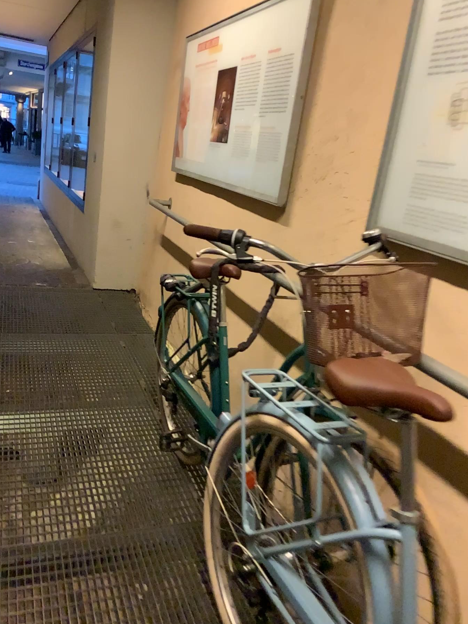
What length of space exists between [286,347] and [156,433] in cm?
76

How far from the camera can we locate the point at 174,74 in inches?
172

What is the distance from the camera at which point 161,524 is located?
1968 mm

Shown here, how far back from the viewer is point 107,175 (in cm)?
454

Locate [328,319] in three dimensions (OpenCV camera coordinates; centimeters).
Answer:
(21, 2, 122)

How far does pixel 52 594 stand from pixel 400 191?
1553 millimetres

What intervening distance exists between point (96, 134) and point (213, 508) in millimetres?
3839

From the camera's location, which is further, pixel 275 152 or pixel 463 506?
pixel 275 152

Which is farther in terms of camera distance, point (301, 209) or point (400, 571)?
point (301, 209)

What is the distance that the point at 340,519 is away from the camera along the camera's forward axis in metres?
1.26

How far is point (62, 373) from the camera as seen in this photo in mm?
3033

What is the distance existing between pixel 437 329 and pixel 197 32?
2.99m

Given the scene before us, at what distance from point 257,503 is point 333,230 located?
103 centimetres

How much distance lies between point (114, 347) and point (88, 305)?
86 centimetres

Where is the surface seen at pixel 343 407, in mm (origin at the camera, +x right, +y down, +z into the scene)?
(299, 260, 1506)

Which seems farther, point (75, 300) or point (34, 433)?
point (75, 300)

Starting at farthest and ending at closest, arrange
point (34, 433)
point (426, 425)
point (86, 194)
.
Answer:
1. point (86, 194)
2. point (34, 433)
3. point (426, 425)

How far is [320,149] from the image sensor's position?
2.14m

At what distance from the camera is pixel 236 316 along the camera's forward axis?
8.72ft

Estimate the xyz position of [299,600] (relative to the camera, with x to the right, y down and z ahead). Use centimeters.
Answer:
(15, 64, 124)

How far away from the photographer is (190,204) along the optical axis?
370 cm

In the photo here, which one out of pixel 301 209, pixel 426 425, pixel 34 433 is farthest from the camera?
pixel 34 433

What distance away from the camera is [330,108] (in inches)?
82.2
